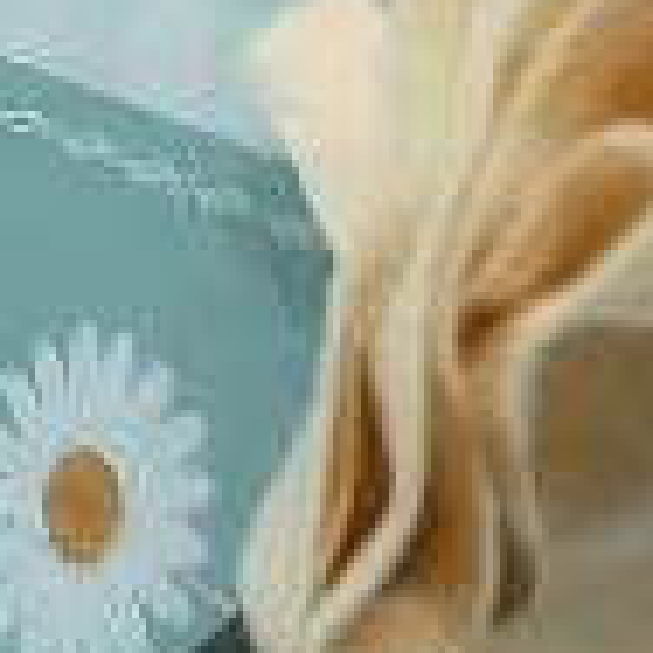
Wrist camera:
Operator: Assess if the spot at pixel (225, 649) is at a larger distance from the camera than the spot at pixel (59, 45). Answer yes or no.
Robot: no
Operator: What's the range from the camera to the spot at pixel (93, 559)? Use m. Just the number.
Robot: 0.545
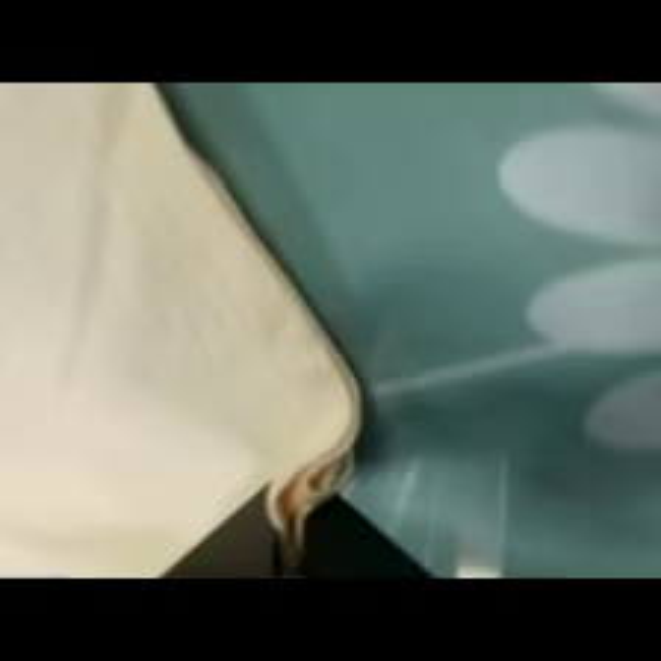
Operator: What's the range from the camera to the spot at pixel (370, 559)? Use m. Just the number.
Robot: 0.137
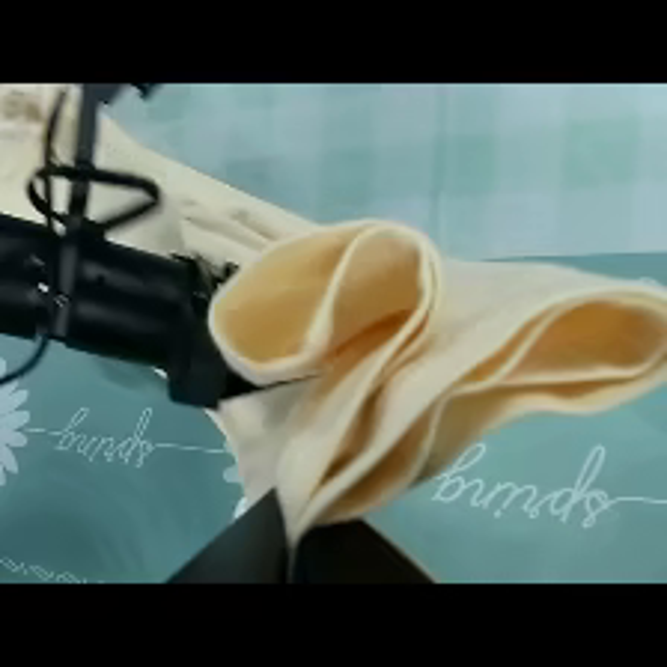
Operator: What's the range from the camera to the spot at pixel (489, 513)? Use m. Just the number.
Robot: 0.398
